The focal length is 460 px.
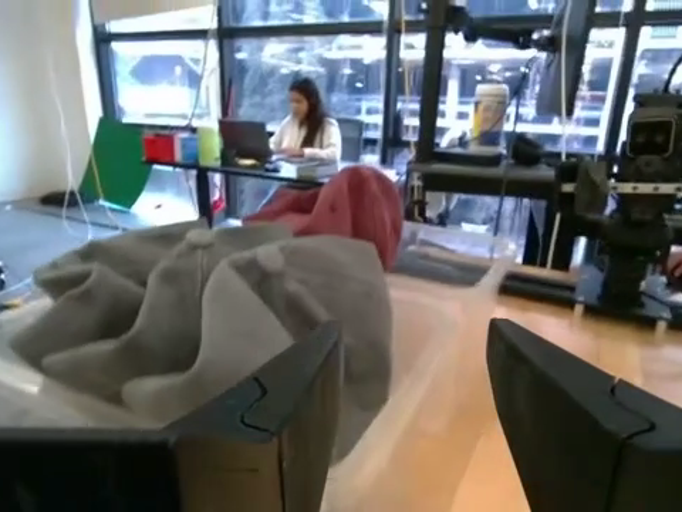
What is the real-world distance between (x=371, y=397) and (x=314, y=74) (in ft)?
11.991

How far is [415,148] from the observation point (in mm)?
1137

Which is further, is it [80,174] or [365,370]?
[80,174]

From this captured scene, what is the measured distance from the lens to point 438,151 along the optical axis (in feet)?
3.710

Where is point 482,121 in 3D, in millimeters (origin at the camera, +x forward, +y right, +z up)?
(1403, 438, 415)

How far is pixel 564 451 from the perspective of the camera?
65mm

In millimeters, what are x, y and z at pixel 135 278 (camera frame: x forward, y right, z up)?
(318, -139, -15)

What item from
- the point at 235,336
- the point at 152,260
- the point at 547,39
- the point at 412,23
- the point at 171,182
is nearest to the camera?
the point at 235,336

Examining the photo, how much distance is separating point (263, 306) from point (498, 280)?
254mm

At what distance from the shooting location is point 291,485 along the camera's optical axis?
0.217 feet

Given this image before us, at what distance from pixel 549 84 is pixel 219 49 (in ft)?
11.194

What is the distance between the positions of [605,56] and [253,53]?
2567mm

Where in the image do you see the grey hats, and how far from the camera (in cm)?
(213, 320), 19.4 cm

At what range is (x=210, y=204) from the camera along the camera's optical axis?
294.8 centimetres

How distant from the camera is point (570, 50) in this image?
0.963 metres

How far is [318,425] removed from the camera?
84 millimetres

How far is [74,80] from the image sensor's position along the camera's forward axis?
14.117ft

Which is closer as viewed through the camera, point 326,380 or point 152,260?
point 326,380
